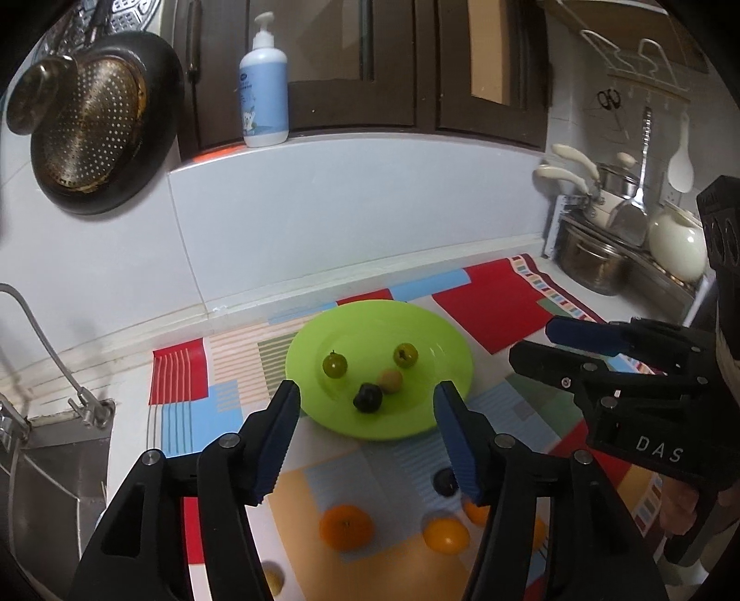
Q: Which is further into the scene, the point at (x=260, y=437) or the point at (x=499, y=164)?
A: point at (x=499, y=164)
Q: distance camera the point at (x=412, y=117)
Report lengths in cm.
A: 37.8
Q: Based on this photo, what's the distance between the point at (x=499, y=164) and the point at (x=490, y=101)? Report lengths in cm.
A: 14.9
